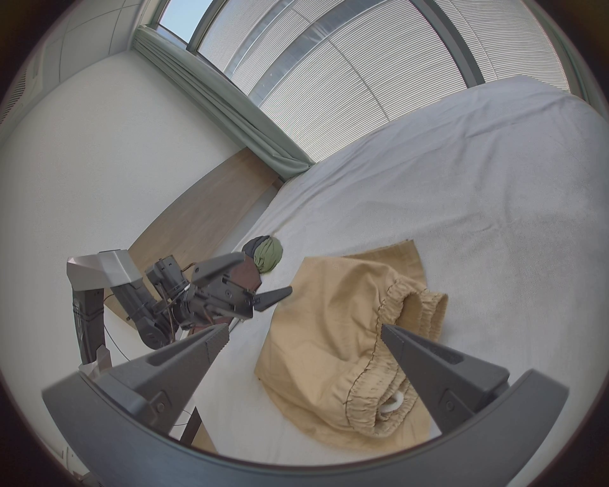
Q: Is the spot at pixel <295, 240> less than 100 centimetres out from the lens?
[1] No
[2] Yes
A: [2]
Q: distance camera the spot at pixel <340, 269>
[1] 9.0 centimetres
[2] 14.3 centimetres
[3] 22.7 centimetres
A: [3]
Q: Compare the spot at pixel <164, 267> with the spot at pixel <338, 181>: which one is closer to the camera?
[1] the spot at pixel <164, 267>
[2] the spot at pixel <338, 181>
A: [1]
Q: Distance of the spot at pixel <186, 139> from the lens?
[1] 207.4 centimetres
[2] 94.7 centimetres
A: [2]
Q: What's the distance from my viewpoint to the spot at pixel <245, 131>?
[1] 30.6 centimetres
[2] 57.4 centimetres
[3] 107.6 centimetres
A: [3]
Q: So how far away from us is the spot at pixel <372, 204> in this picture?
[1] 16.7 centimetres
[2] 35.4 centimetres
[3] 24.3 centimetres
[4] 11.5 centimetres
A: [2]
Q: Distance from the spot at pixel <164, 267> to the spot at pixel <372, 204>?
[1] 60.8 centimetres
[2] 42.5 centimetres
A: [2]
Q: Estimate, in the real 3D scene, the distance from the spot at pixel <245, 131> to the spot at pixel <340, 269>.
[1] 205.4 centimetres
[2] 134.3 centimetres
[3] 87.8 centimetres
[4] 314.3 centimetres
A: [2]
